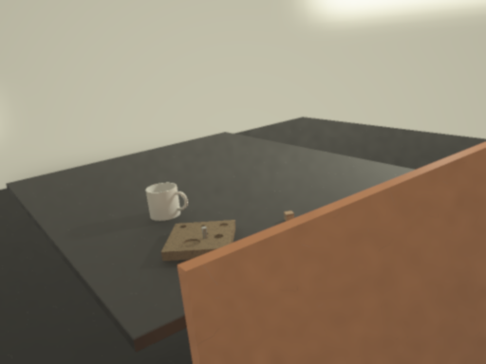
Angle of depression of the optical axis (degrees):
18
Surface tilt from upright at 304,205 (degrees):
90
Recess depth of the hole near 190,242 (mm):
6
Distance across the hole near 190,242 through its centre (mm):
47
